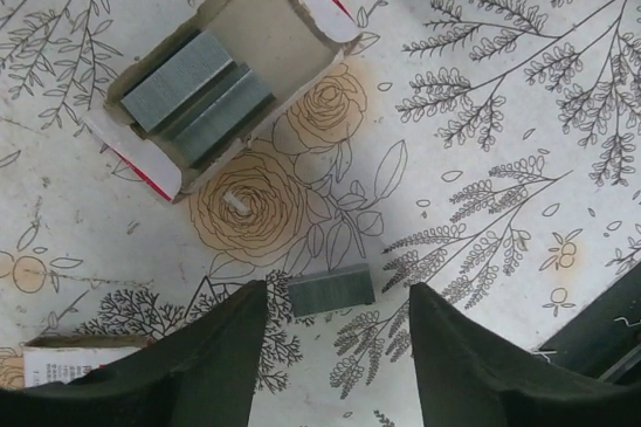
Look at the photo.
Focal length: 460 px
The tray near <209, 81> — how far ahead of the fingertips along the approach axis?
Approx. 4.4 centimeters
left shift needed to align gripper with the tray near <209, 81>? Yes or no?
Yes
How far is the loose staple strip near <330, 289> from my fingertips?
Approx. 0.4 centimeters
